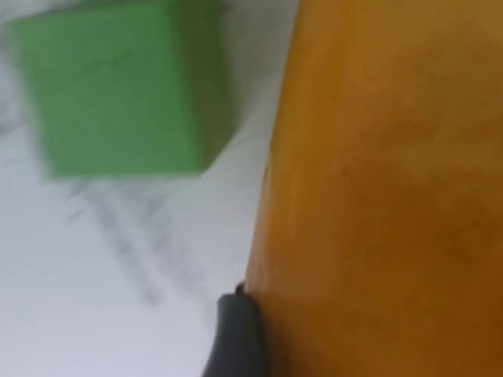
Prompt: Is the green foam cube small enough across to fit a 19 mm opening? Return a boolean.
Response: false

